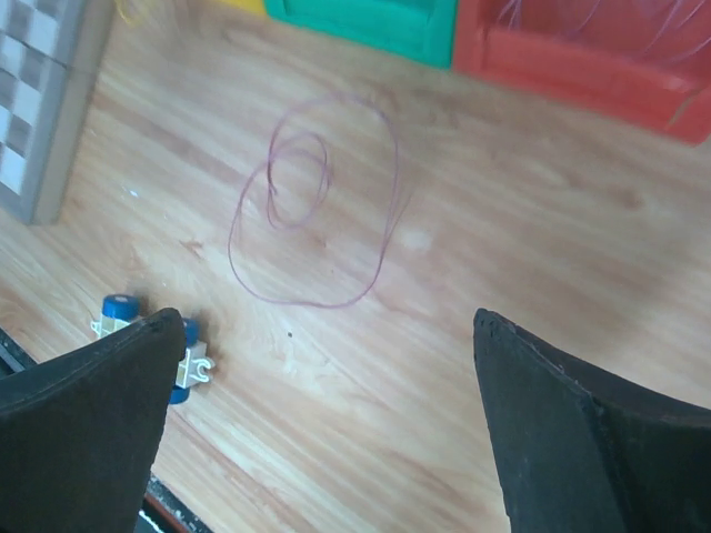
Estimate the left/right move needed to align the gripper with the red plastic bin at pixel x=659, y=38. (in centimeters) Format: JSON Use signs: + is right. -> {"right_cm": 16}
